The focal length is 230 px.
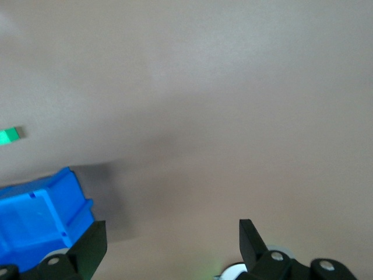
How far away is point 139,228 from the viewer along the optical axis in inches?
28.14

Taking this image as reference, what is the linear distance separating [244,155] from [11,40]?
2.205ft

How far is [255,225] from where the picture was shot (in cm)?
69.7

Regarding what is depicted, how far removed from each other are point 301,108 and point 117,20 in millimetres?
515

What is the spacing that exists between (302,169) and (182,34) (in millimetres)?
493

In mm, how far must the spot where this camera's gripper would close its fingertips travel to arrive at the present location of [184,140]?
466

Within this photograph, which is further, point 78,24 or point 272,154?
point 272,154

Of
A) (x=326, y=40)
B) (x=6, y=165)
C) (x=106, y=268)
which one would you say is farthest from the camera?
(x=106, y=268)

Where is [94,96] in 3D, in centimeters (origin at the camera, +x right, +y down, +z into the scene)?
(-25.0, -11.8, 59.8)

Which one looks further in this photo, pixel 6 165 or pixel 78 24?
pixel 6 165

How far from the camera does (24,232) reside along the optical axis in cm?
71.6

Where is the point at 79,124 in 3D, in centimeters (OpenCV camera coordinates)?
(-30.2, -4.4, 62.2)

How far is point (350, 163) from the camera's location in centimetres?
63.1

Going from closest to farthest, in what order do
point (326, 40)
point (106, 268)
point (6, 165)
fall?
point (326, 40), point (6, 165), point (106, 268)

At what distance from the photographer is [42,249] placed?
0.696m

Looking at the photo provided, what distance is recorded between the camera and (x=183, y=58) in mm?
564

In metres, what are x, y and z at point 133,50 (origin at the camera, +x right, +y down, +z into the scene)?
(-0.136, -0.226, 0.562)

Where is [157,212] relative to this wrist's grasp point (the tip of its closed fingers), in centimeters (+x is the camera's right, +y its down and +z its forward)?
(-8.3, 16.3, 53.2)

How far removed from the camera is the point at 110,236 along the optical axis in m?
0.726

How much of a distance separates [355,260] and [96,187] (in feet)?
2.801

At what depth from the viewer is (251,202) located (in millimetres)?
676

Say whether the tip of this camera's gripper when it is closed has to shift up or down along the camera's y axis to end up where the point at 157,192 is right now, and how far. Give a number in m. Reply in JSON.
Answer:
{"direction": "down", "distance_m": 0.094}

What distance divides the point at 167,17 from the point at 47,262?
0.561m

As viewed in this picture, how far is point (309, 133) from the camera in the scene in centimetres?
60.9

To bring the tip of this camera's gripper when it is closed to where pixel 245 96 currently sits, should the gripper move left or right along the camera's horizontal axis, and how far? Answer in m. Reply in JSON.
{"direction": "right", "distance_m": 0.161}

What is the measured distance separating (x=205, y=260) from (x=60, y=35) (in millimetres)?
781

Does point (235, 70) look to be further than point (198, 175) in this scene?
No
